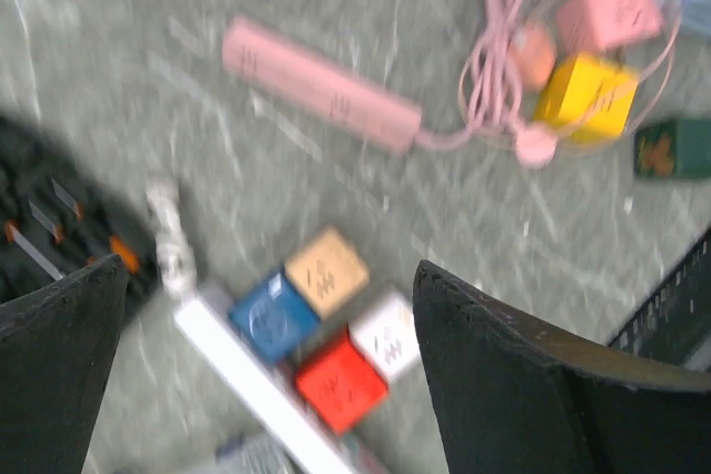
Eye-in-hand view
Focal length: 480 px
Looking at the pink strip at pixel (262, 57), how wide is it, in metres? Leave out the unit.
0.05
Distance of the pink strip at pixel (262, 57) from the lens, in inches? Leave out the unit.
18
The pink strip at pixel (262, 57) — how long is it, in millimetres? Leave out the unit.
200
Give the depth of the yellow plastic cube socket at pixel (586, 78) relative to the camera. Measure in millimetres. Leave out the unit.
426
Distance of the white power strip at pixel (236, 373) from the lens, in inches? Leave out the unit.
16
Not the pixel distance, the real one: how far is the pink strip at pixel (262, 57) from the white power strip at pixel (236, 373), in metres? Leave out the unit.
0.28
